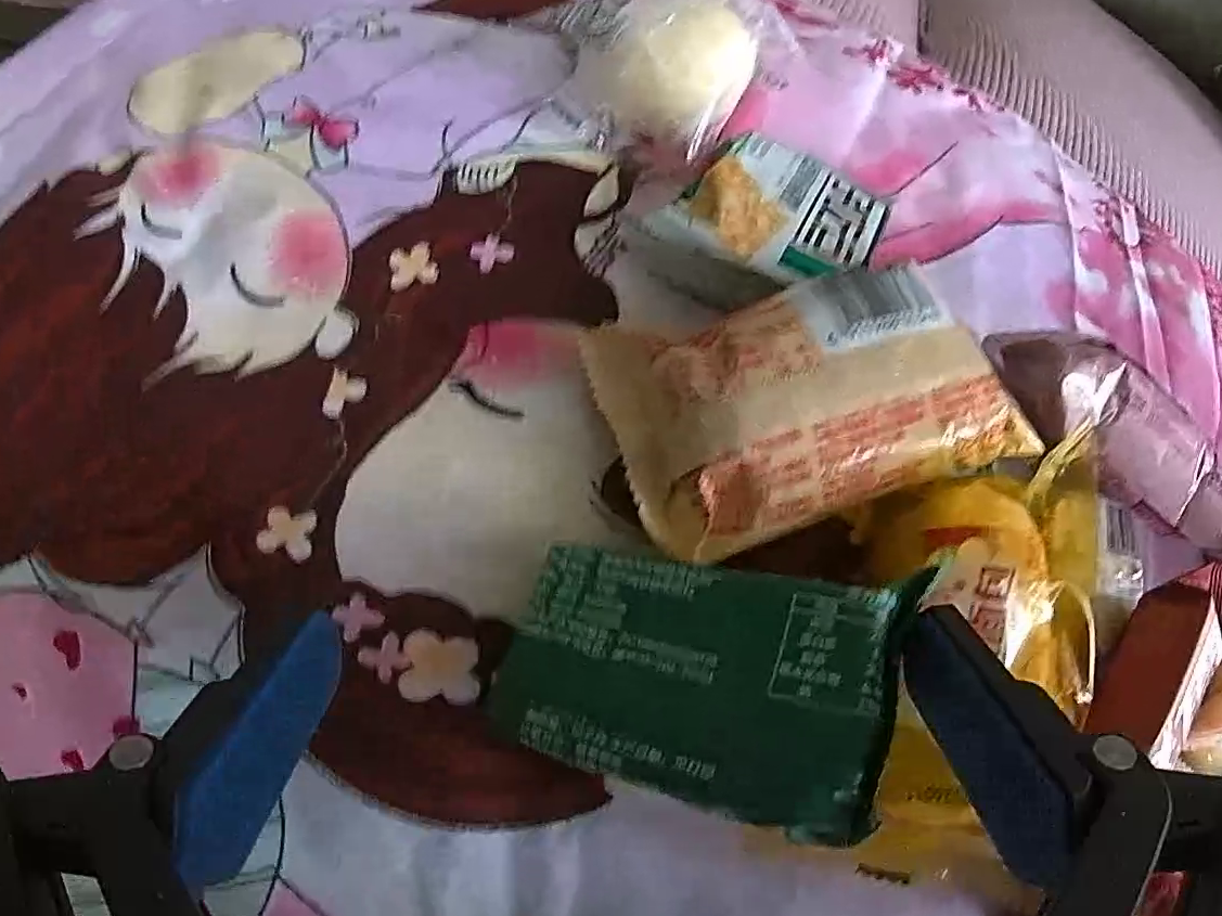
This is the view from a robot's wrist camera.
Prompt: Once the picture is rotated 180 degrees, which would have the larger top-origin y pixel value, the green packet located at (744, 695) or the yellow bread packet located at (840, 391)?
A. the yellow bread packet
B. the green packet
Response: A

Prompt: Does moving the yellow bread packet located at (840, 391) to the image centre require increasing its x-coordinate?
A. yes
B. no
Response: B

